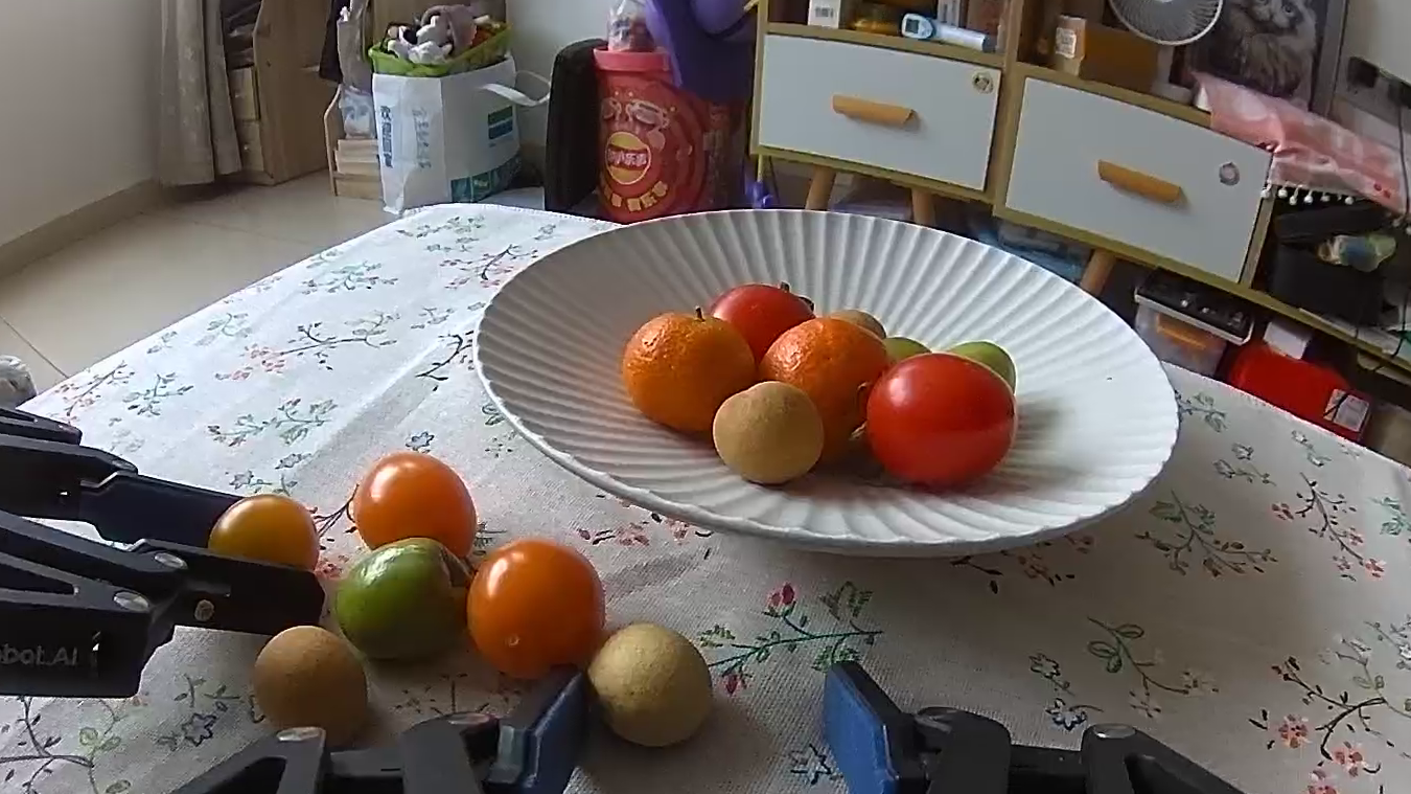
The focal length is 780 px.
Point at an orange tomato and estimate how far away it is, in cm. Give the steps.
Position in the image: (533, 597)
Opposite edges: (467, 609), (603, 609)
Span in the image = 603 - 467 = 136 px
Actual span: about 2.9 cm
Distance = focal length * actual span / span in the image = 780 * 2.9 / 136 = 16.6 cm
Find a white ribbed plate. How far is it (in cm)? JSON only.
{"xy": [1096, 404], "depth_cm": 20.9}
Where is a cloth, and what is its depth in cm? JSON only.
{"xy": [1294, 612], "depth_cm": 18.9}
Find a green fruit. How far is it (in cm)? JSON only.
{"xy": [399, 603], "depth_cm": 15.6}
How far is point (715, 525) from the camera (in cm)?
14.6
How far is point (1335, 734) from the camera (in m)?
0.148
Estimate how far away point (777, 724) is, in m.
0.158
